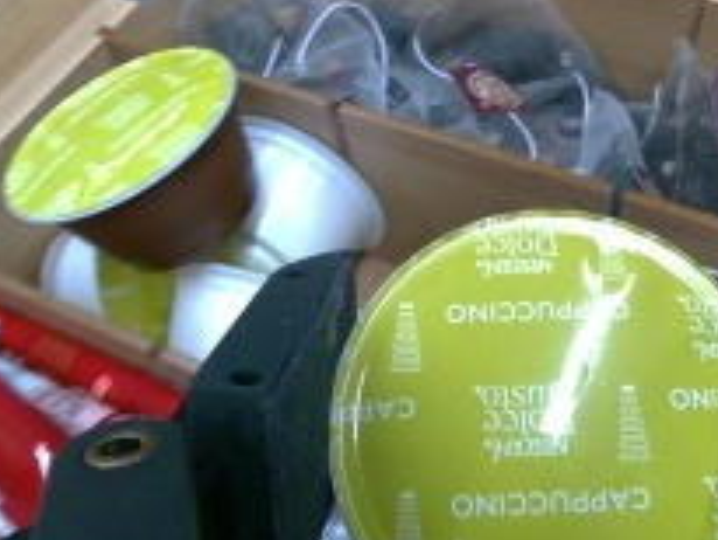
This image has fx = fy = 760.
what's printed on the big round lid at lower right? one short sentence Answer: It has white Nescafé Dolce Gusto and CAPPUCCINO lettering, upside down in this view.
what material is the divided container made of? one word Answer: Wood
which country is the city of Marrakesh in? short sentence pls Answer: Marrakesh is in Morocco.
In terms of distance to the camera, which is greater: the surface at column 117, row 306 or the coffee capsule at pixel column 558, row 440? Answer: surface at column 117, row 306
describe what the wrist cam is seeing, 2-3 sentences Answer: A dark gripper is in the foreground next to a green-lidded capsule that fills the lower right. Behind it is a divided wooden box with more capsules in one compartment and mesh tea bags in another. Some red, shiny packets are at the lower left.
